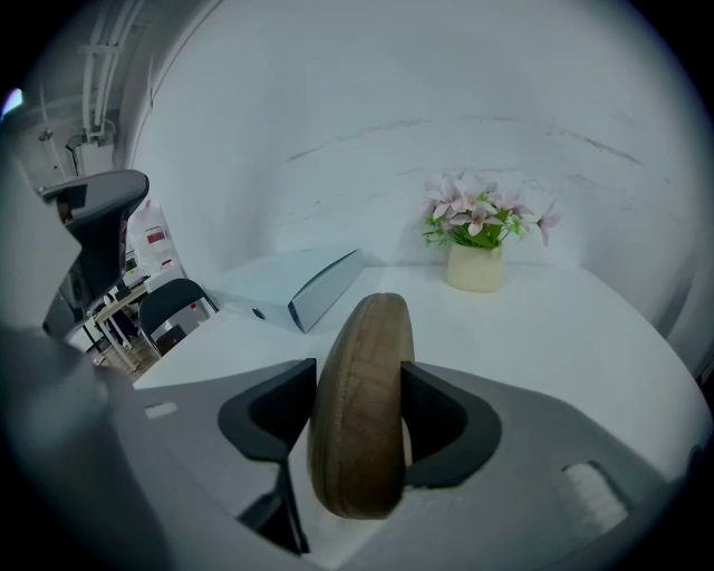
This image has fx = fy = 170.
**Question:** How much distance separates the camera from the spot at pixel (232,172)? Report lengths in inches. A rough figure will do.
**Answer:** It's about 17in away.

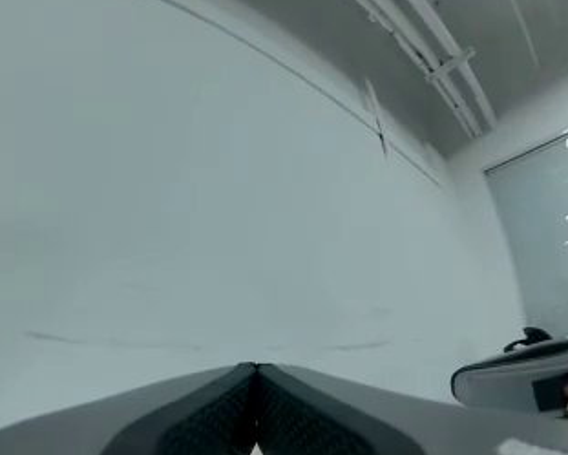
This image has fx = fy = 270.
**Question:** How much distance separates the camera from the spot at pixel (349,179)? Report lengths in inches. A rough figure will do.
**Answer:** It's about 42in away.

